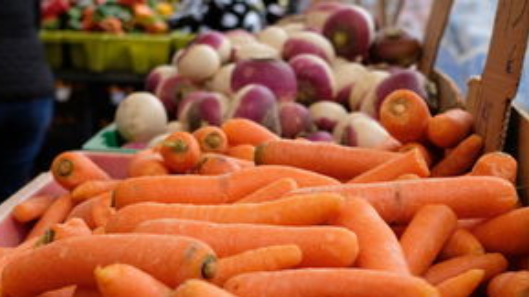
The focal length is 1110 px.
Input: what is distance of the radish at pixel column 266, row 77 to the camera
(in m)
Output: About 1.43m
